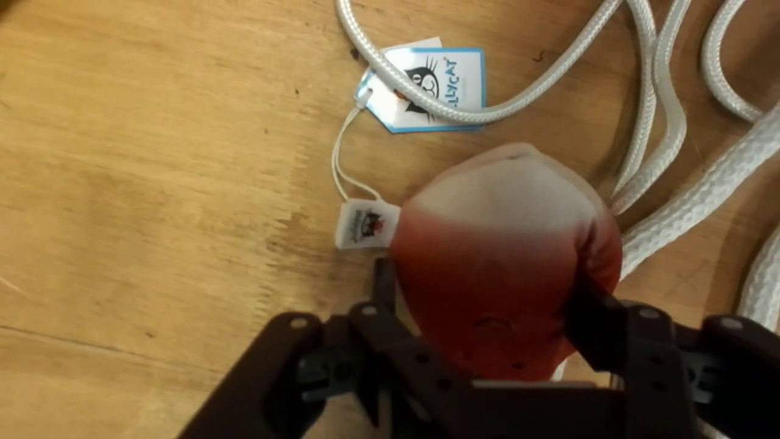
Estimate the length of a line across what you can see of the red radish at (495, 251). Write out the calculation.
Actual size: about 6.0 cm
Edge pixels: (425, 187), (561, 310)
Size in pixels = sqrt((561 - 425)^2 + (310 - 187)^2) = 183 px
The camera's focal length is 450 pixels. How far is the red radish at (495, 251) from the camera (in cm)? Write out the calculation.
Distance = focal length * actual size / size in pixels = 450 * 6.0 / 183 = 14.8 cm
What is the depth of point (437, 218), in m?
0.147
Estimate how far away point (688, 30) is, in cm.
18.6
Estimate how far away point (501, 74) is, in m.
0.185
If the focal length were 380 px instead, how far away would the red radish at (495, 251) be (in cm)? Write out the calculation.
Distance = focal length * actual size / size in pixels = 380 * 6.0 / 183 = 12.5 cm
